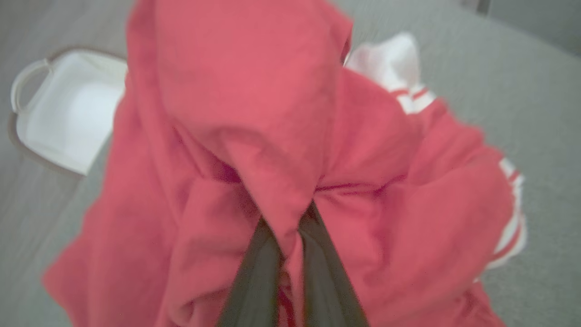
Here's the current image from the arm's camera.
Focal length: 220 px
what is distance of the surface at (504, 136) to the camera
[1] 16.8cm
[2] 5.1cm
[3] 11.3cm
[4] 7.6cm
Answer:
1
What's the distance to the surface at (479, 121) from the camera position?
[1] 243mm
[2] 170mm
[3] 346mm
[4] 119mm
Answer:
2
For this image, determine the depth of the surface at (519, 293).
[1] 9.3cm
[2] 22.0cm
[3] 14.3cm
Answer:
3
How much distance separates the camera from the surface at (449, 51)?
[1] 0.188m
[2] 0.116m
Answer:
1
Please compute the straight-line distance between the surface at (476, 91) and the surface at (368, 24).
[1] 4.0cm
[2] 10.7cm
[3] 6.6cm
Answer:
2
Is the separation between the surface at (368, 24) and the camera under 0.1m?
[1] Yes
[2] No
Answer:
2
